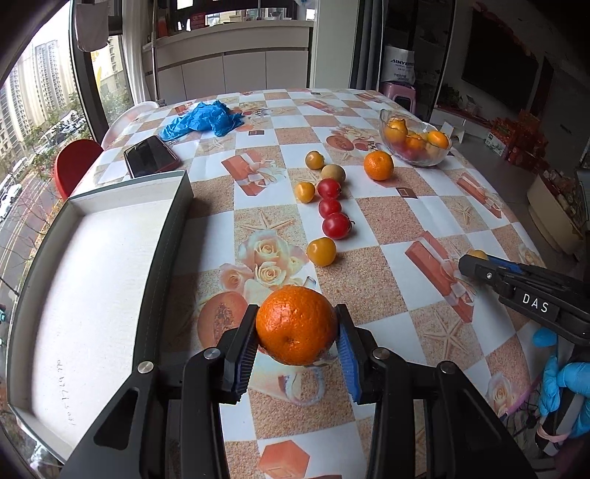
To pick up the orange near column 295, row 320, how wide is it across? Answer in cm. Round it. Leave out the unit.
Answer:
4
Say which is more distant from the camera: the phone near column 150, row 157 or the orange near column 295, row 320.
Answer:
phone
